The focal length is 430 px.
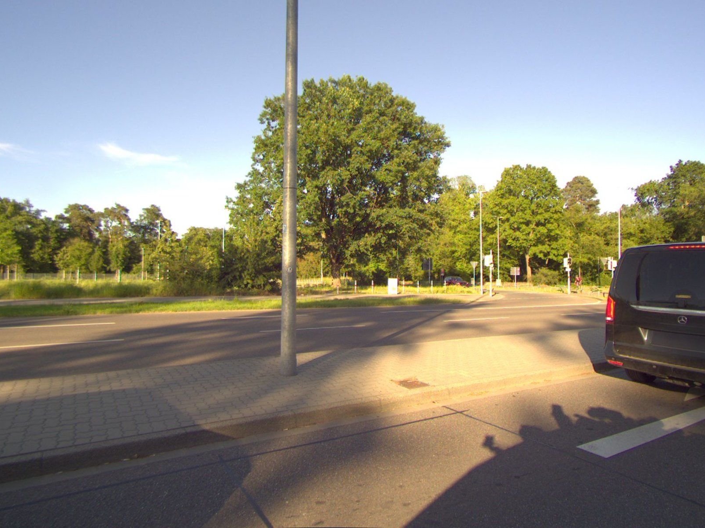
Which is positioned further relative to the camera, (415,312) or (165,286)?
(165,286)

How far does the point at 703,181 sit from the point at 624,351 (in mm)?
81101

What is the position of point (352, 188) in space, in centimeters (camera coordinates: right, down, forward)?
(1, -663, 3962)

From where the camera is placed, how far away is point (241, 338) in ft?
28.2

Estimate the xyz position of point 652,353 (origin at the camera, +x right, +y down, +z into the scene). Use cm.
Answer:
(352, 102, 526)

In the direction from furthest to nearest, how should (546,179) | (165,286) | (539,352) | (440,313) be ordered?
(546,179), (165,286), (440,313), (539,352)

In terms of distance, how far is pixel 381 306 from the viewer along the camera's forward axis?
18.4m

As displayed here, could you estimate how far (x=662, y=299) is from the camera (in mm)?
5221

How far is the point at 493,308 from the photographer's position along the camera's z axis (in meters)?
17.1

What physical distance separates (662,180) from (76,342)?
98.0m

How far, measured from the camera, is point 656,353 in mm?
5248

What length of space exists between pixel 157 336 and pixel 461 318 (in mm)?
8480

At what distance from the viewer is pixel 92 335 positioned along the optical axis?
8.66 meters

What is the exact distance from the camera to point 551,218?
252ft

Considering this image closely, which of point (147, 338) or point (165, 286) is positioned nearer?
point (147, 338)

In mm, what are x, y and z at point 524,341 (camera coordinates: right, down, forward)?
(3213, 1395, 8256)

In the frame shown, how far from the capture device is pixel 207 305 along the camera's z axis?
16.5 m

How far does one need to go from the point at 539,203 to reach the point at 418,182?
46.3 m

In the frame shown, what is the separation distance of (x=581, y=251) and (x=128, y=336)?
273 feet

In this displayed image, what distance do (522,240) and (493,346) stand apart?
7389 cm

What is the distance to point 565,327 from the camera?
10479mm

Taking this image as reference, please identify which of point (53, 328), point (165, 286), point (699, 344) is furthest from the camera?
point (165, 286)

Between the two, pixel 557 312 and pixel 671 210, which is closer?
pixel 557 312
